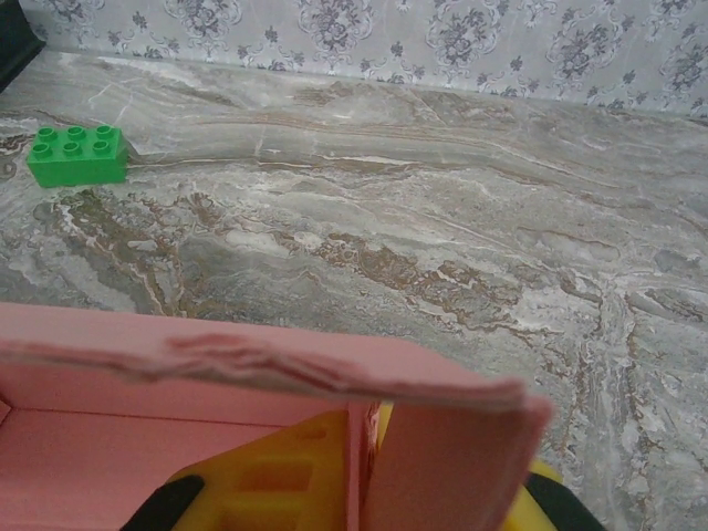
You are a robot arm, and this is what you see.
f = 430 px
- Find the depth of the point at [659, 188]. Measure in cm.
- Somewhere near 33cm.
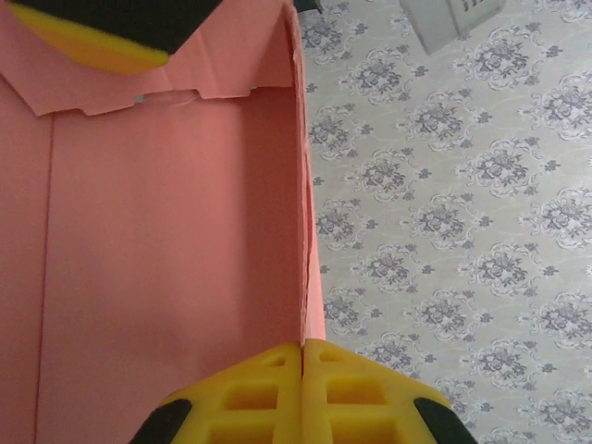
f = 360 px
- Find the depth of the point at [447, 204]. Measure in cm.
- Somewhere near 42cm.
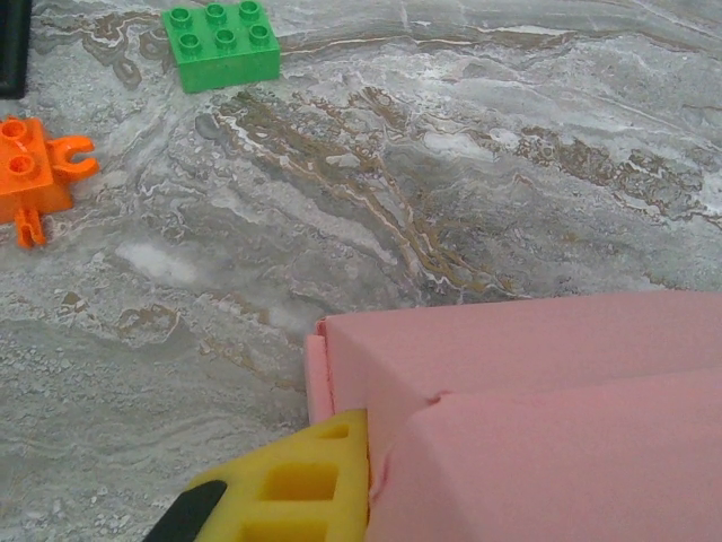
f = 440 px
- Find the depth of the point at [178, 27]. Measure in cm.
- Somewhere near 20cm.
